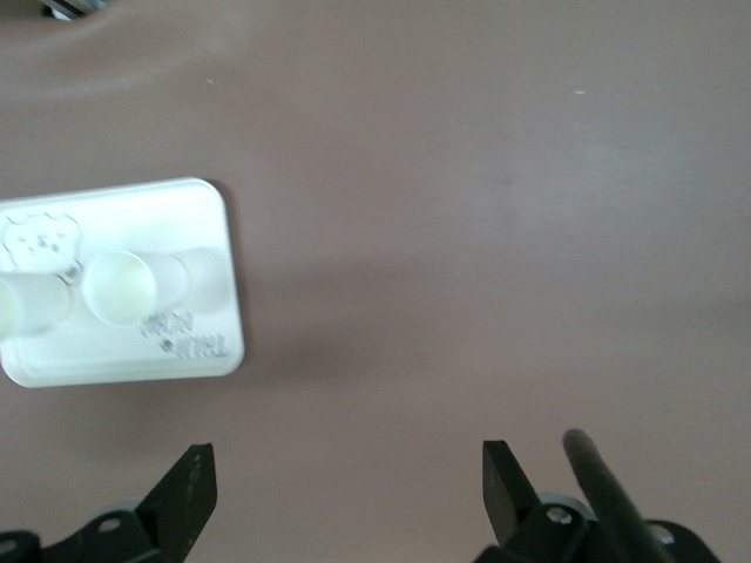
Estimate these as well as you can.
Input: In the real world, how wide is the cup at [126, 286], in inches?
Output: 2.8 inches
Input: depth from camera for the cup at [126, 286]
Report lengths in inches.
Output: 18.0 inches
